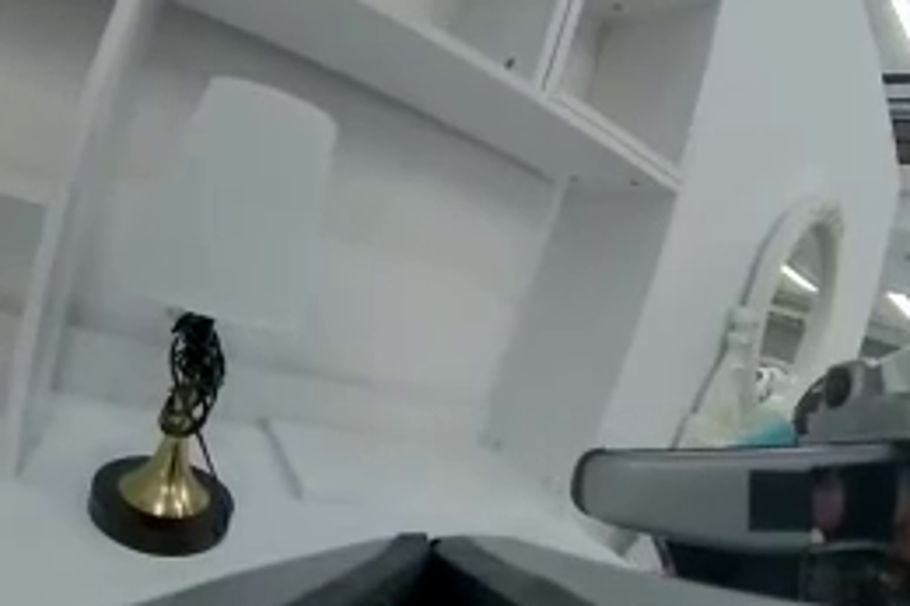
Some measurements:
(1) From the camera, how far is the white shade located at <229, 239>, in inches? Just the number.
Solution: 14.5
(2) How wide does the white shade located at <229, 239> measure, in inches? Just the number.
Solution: 4.9
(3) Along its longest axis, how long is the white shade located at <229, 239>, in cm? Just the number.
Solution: 17.6
